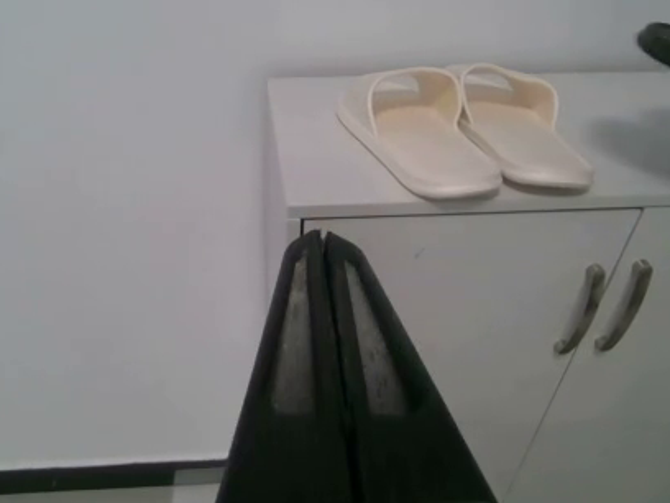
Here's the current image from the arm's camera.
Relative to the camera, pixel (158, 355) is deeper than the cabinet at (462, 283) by 32.1 cm.
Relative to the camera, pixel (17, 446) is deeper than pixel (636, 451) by 20.3 cm.
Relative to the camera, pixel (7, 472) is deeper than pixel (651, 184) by 38.5 cm.
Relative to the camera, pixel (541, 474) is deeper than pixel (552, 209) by 19.5 cm.
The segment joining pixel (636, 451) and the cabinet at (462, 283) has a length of 32.2 cm.
